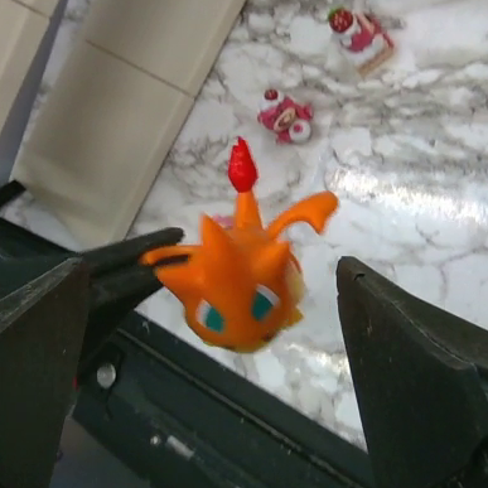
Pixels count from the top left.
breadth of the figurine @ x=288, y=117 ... 53 mm
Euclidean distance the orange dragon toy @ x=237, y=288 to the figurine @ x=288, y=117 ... 359 mm
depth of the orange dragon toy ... 140 mm
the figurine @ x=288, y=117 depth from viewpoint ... 479 mm
